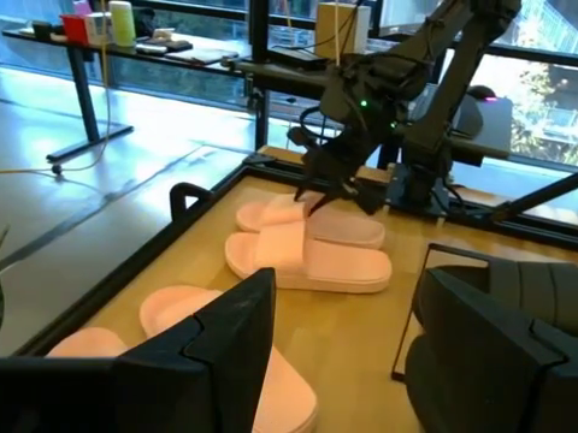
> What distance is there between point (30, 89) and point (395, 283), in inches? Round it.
I'd say 191 inches.
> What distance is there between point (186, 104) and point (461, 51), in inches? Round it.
I'd say 149 inches.
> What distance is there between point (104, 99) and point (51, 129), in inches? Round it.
I'd say 27 inches.
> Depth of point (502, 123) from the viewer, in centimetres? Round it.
Close to 113 centimetres.
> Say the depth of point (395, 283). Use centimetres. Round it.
Its depth is about 60 centimetres.
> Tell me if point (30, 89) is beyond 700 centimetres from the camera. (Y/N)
N
